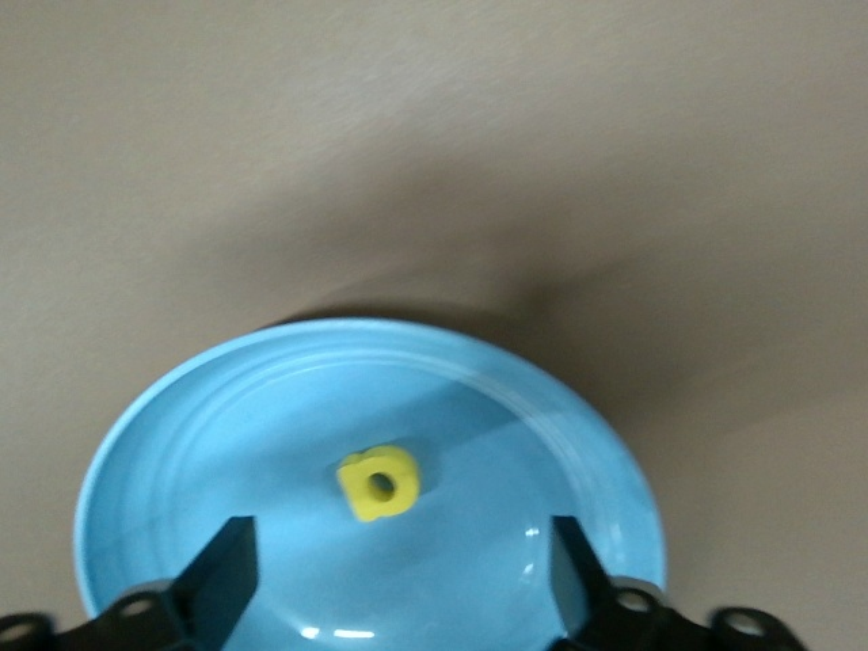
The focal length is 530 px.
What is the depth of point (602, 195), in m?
0.158
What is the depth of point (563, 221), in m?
0.161
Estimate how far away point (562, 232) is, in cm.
16.2
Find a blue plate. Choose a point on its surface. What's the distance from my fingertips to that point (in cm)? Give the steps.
Where the fingertips would meet: at (405, 530), depth: about 16.4 cm
Blue plate: at (246, 433), depth: about 17.7 cm
Forward = object depth - fingertip depth = 17.7 - 16.4 = 1.3 cm
Right of the fingertips: about -5.5 cm
Down from the fingertips: about -2.8 cm
Straight-line distance = sqrt(forward^2 + right^2 + down^2) = sqrt(1.3^2 + (-5.5)^2 + (-2.8)^2) = 6.3 cm
